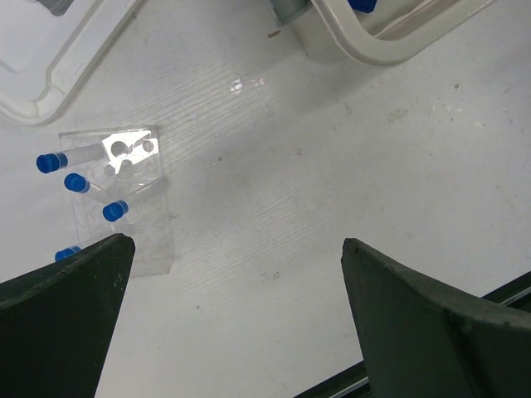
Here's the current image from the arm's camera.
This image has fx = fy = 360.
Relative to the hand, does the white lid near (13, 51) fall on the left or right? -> left
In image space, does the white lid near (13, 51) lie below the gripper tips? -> no
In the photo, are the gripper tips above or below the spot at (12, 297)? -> above
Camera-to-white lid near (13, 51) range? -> 307 millimetres
